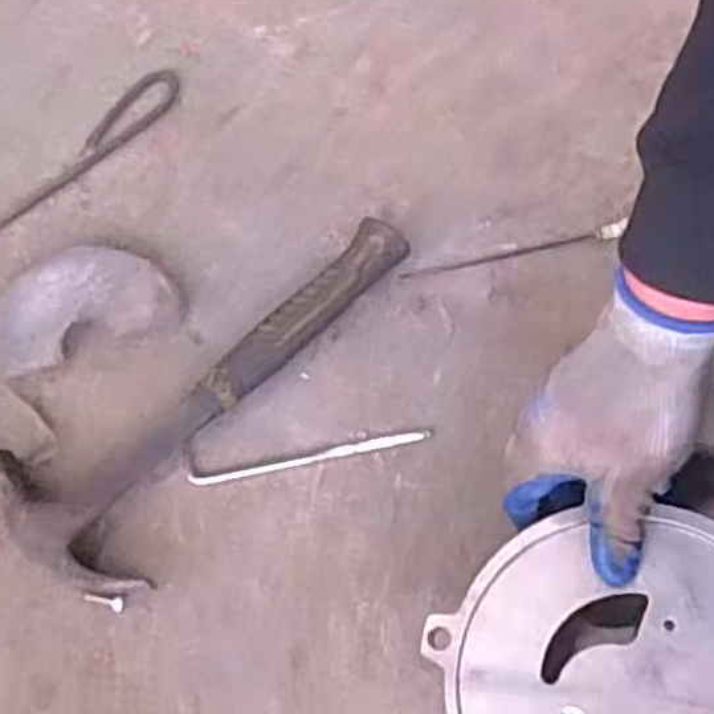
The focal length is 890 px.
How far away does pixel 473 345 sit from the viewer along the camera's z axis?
61.5 cm

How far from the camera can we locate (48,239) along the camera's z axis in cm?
63.9

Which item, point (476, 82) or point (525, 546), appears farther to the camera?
point (476, 82)

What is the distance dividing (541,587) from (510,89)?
387 mm

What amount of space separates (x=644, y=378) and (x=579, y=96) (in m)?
0.33

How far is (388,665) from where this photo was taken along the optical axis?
53.6cm

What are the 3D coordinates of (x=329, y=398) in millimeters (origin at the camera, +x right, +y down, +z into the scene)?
(-19, 28, 598)

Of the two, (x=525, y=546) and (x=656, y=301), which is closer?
(x=656, y=301)

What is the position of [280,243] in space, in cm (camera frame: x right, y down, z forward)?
(-5.6, -8.2, 64.4)

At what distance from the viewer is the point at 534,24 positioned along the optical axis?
0.71 meters

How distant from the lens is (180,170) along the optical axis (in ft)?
2.19

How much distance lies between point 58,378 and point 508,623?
1.095 ft

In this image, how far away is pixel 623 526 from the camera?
1.542 feet

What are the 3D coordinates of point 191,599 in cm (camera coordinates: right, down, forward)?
(-10.4, 15.2, 55.3)

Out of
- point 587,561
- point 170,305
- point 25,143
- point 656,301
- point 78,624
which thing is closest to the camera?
point 656,301

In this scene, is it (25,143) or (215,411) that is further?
(25,143)

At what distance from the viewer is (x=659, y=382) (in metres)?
0.44

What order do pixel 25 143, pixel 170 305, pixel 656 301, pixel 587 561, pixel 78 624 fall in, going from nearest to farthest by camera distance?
pixel 656 301 < pixel 587 561 < pixel 78 624 < pixel 170 305 < pixel 25 143

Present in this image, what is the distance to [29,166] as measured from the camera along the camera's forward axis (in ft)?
2.19

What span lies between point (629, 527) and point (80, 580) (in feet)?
1.05

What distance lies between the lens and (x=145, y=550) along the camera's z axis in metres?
0.56

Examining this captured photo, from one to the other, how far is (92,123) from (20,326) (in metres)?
0.18

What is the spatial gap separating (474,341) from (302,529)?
174 millimetres
